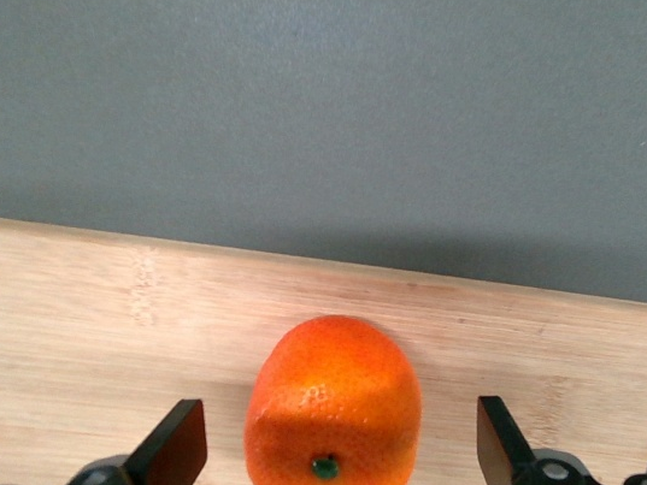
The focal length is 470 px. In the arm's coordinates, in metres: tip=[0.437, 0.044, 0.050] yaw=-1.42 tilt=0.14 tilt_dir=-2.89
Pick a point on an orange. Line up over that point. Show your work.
Orange: at (335, 408)
Going straight down, the gripper lands at: (342, 428)
Error right in the picture ≈ 0.000 m
Error up in the picture ≈ 0.017 m
Picture right, in the arm's axes = (cos(yaw), sin(yaw)) = (cos(-1.42), sin(-1.42)) = (0.150, -0.989)
Picture up, in the arm's axes = (-sin(yaw), cos(yaw)) = (0.989, 0.150)
Move = error right × picture right + error up × picture up = 0.000 × (0.150, -0.989) + 0.017 × (0.989, 0.150) = (0.017, 0.003) m
New position = tip + move = (0.437, 0.044) + (0.017, 0.003) = (0.454, 0.047) m
Length of the move = √(0.017² + 0.003²) = 0.017 m
Lined up before the move (within 0.02 m)? 0.017 < 0.02, so yes
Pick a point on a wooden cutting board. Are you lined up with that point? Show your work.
Wooden cutting board: at (107, 327)
Going straight down, the gripper lands at: (342, 428)
Error right in the picture ≈ -0.102 m
Error up in the picture ≈ 0.024 m
Picture right, in the arm's axes = (cos(yaw), sin(yaw)) = (cos(-1.42), sin(-1.42)) = (0.150, -0.989)
Picture up, in the arm's axes = (-sin(yaw), cos(yaw)) = (0.989, 0.150)
Move = error right × picture right + error up × picture up = -0.102 × (0.150, -0.989) + 0.024 × (0.989, 0.150) = (0.008, 0.104) m
New position = tip + move = (0.437, 0.044) + (0.008, 0.104) = (0.445, 0.148) m
Length of the move = √(0.008² + 0.104²) = 0.104 m
Lined up (within 0.02 m)? 0.104 ≥ 0.02, so no
